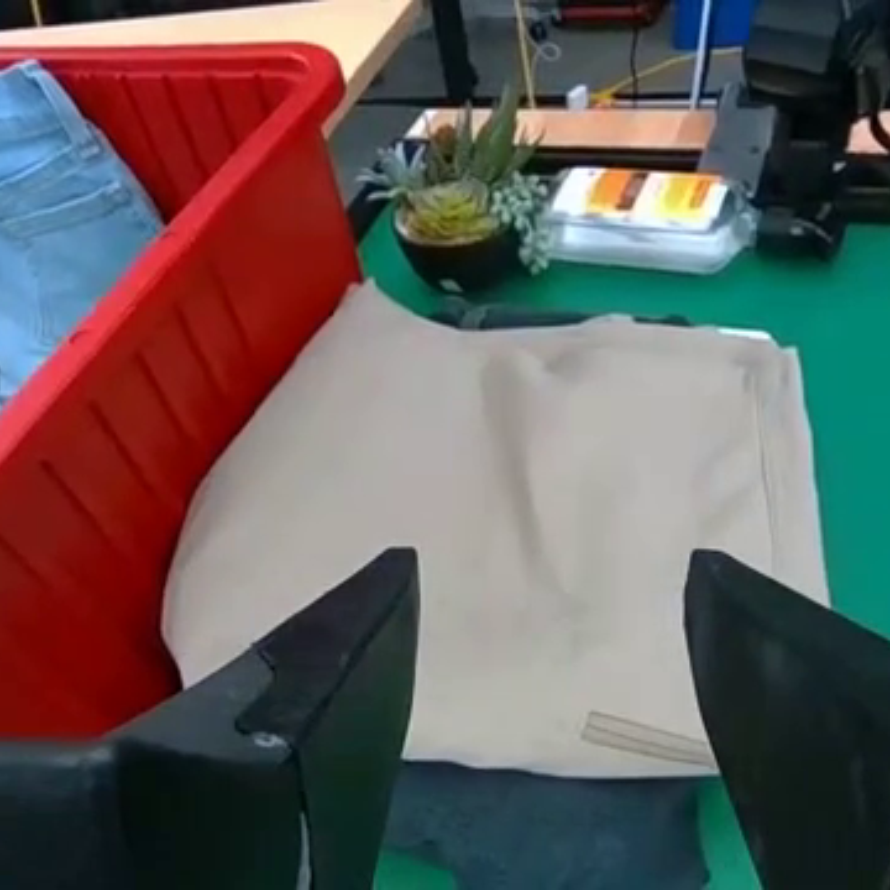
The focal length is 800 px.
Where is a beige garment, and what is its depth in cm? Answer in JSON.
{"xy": [547, 453], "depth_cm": 39.6}
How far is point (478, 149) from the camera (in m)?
0.587
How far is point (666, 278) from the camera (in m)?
0.595
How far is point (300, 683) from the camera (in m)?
0.068
